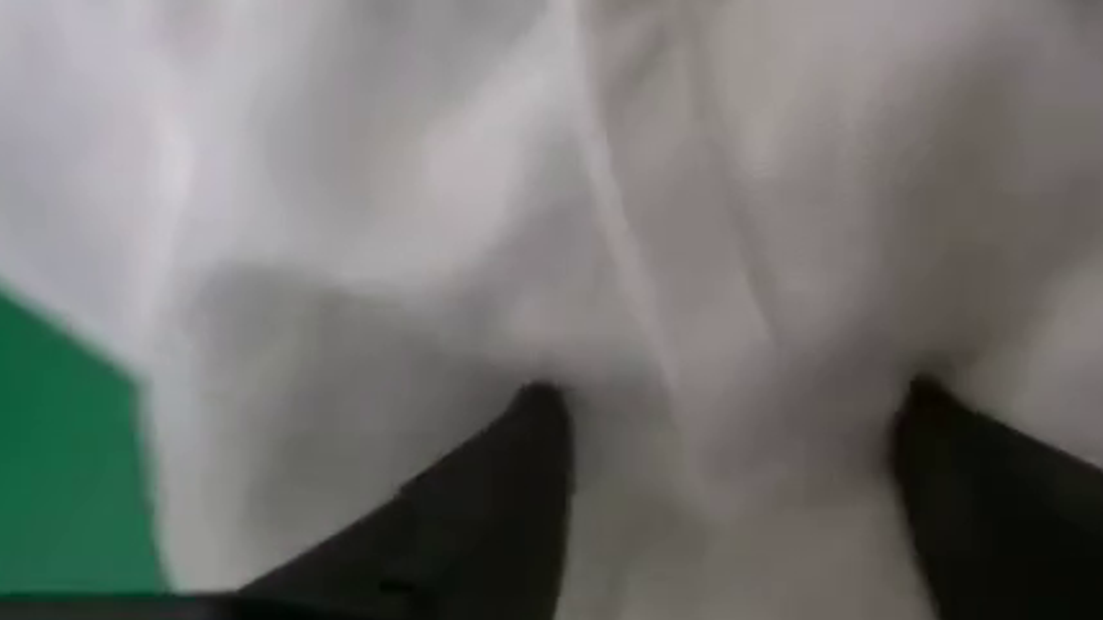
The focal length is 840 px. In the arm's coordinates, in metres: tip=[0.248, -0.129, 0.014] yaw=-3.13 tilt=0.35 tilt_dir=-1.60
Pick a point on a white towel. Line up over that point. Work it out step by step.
White towel: pixel (340, 201)
Spot straight below the gripper: (733, 430)
Gap right in the picture: about -0.048 m
Gap up in the picture: about 0.030 m
Picture right, in the arm's axes = (cos(yaw), sin(yaw)) = (cos(-3.13), sin(-3.13)) = (-1.000, -0.012)
Picture up, in the arm's axes = (-sin(yaw), cos(yaw)) = (0.012, -1.000)
Move = gap right * picture right + gap up * picture up = -0.048 * (-1.000, -0.012) + 0.030 * (0.012, -1.000) = (0.048, -0.029) m
Goal = tip + move = (0.248, -0.129) + (0.048, -0.029) = (0.296, -0.158) m
Length of the move = sqrt(0.048^2 + (-0.029)^2) = 0.056 m
Lined up already (within 0.02 m)? 0.056 >= 0.02, so no
